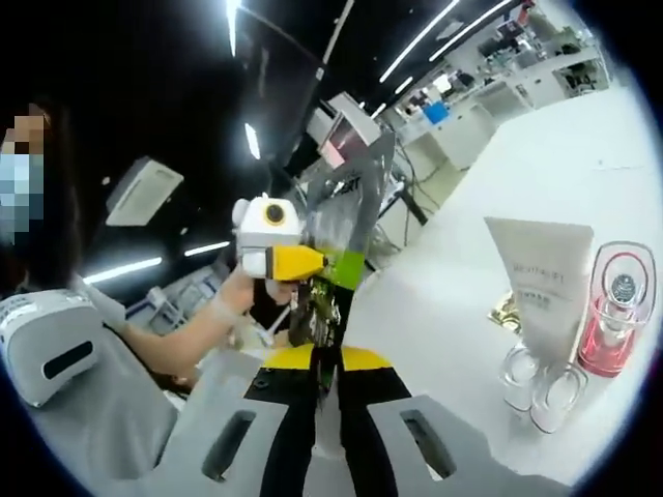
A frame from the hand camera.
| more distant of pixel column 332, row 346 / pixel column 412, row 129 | pixel column 412, row 129 |
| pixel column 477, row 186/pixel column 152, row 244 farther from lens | pixel column 152, row 244 |
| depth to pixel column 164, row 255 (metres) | 4.00 |
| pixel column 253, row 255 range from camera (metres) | 0.19 |
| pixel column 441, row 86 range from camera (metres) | 3.77 |
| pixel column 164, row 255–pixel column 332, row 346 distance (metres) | 5.38 |
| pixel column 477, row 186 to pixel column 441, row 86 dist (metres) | 5.63 |
